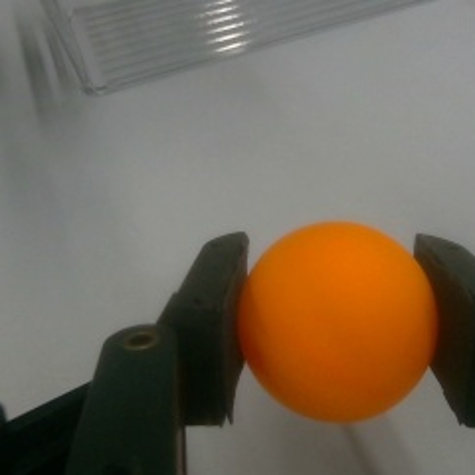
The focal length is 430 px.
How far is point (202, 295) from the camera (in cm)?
7.3
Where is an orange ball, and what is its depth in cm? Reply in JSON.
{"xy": [335, 305], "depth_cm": 6.8}
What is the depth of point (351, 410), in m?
0.072
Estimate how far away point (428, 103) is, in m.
0.218
